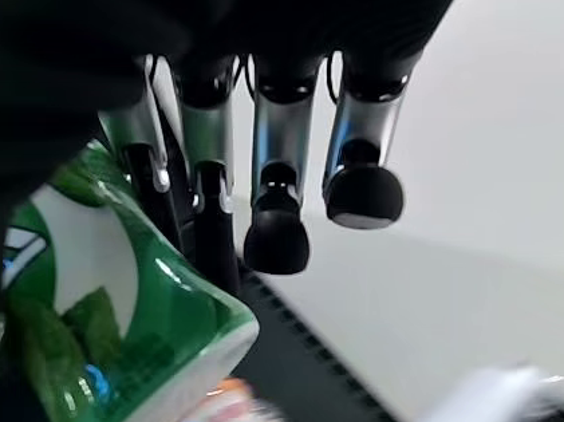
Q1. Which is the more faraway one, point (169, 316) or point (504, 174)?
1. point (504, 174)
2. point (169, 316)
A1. 1

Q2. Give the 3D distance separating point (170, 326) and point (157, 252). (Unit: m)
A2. 0.021 metres

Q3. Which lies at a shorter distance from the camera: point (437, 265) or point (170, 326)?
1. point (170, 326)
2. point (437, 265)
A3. 1

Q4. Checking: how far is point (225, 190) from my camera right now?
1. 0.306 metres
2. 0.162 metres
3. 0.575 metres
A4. 2

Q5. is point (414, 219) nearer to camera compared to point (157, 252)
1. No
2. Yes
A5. 1

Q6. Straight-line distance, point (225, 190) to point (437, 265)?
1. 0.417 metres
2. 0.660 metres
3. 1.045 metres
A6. 1

